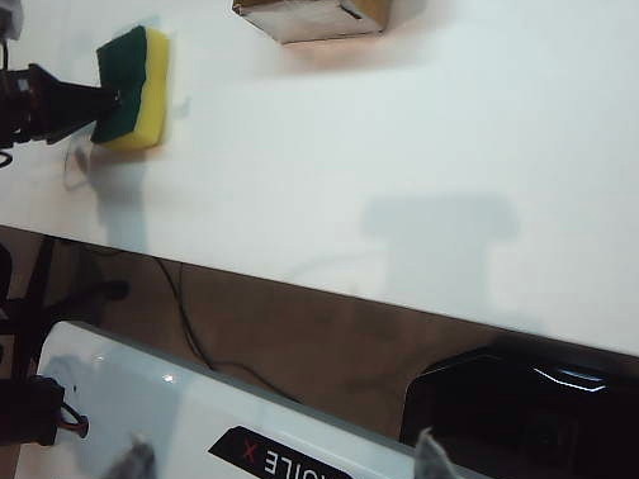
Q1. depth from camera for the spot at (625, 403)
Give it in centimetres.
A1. 86.0

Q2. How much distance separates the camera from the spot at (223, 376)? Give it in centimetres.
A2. 46.5

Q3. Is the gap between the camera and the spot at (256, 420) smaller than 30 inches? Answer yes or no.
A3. yes

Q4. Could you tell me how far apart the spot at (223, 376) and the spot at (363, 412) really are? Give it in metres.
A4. 0.903

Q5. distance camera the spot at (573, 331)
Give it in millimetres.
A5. 287

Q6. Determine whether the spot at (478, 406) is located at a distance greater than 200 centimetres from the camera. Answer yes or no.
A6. no

